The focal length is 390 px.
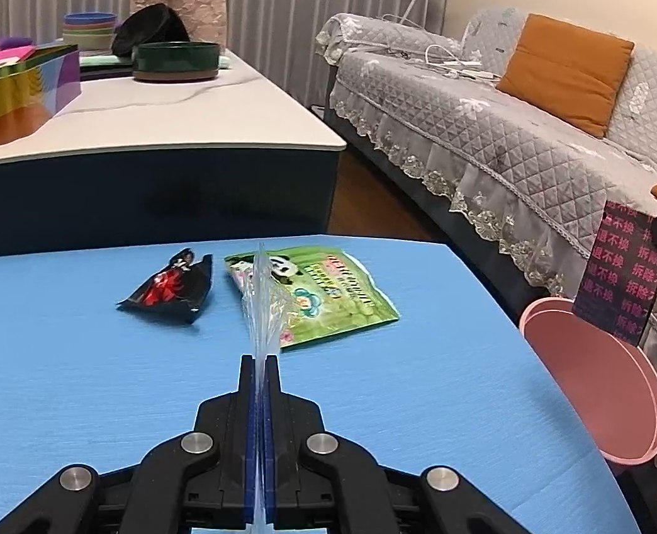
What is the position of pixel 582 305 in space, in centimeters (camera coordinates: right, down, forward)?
(16.7, 2.4, 21.2)

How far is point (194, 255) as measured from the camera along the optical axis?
32.0 cm

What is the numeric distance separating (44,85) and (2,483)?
1.196 feet

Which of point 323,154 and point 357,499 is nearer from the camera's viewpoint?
point 357,499

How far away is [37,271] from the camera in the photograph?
0.265m

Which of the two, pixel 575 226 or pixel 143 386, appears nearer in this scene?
pixel 143 386

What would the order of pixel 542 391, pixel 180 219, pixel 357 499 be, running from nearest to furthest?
pixel 357 499
pixel 542 391
pixel 180 219

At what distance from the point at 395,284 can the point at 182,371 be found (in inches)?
7.94

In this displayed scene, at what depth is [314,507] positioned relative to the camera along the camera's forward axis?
0.065 metres

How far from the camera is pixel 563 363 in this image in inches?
18.65

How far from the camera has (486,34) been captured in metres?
1.521

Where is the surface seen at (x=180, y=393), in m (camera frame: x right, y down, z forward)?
(-0.088, 0.078, 0.215)

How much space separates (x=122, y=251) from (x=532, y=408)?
36.6 cm

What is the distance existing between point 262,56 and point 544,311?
1.984 m

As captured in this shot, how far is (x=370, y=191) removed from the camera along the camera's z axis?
1.291 m

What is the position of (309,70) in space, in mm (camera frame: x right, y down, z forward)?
(-74, -1119, 2021)

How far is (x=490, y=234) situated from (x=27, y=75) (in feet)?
2.833

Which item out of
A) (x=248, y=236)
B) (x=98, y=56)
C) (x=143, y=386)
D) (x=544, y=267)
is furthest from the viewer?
(x=544, y=267)

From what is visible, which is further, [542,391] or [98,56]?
[98,56]

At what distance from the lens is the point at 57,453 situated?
15.8 cm

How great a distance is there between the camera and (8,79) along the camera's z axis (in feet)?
0.719

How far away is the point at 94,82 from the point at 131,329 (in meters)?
0.480

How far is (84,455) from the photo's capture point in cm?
16.3
